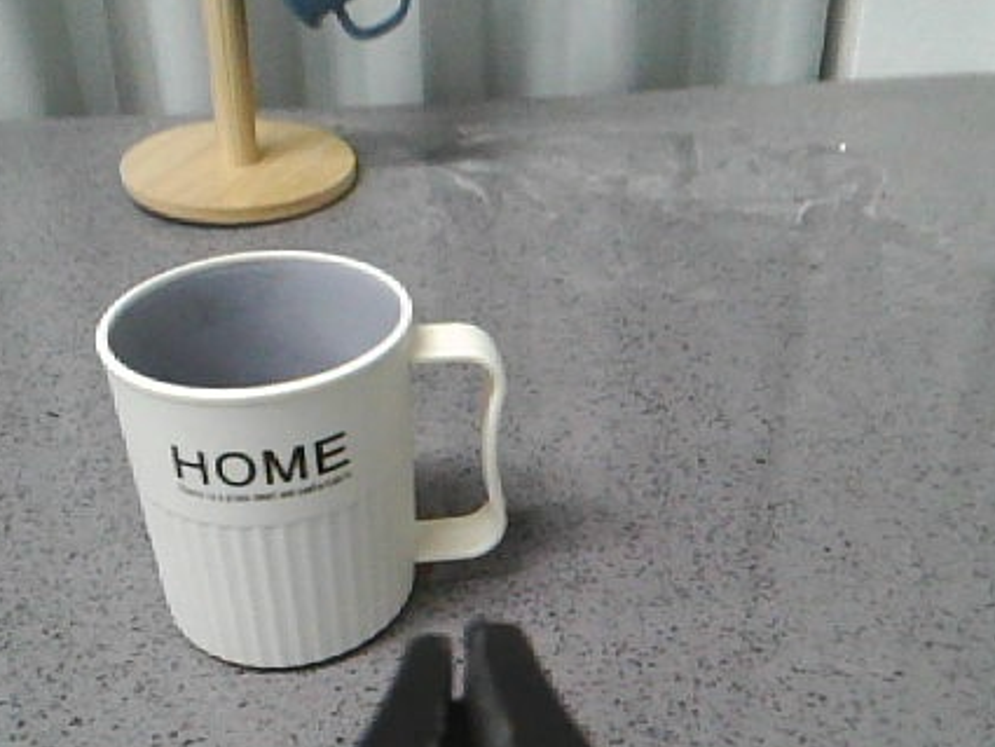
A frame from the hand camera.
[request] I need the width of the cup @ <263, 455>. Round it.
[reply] 10 centimeters
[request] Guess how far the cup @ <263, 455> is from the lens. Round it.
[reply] 29 centimeters
